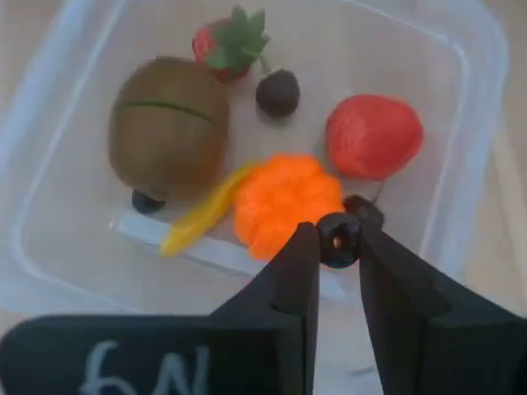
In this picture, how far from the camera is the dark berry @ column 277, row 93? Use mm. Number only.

202

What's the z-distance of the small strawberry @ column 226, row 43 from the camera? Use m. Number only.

0.19

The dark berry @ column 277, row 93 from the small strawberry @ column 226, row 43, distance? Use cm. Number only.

4

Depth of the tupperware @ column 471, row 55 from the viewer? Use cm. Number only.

26

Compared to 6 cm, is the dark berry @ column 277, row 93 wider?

No.

